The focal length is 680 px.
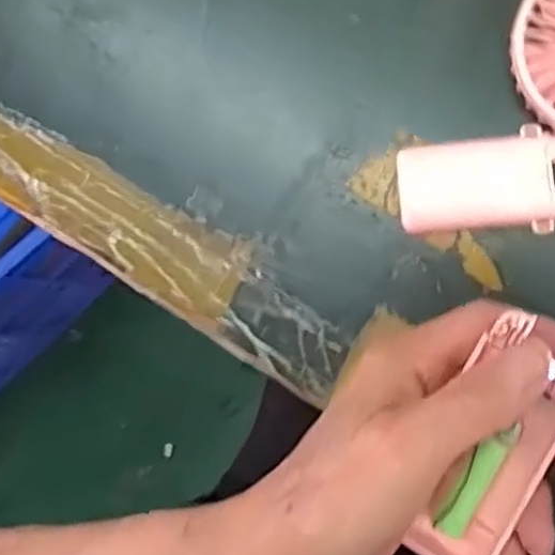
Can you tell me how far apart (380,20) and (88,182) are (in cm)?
17.7

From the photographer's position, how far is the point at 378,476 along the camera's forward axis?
0.25 m

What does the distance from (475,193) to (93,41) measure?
230mm

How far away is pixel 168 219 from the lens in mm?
378

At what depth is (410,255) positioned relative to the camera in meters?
0.35

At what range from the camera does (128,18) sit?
1.275ft

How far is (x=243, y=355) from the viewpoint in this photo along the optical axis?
0.37 m

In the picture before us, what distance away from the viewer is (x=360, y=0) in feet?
1.17

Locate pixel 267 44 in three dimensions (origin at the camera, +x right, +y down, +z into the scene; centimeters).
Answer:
(-0.7, -13.1, 37.5)

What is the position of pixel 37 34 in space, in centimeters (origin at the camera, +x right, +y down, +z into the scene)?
(-13.2, -13.8, 39.8)

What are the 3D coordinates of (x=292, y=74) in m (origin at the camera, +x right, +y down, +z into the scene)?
(0.007, -0.113, 0.375)

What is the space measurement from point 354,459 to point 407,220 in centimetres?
13.6

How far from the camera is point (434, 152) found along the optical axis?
13.38 inches

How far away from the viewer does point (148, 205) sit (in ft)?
1.25

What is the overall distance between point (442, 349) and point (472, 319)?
19mm

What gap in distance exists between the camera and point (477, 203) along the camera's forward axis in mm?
333
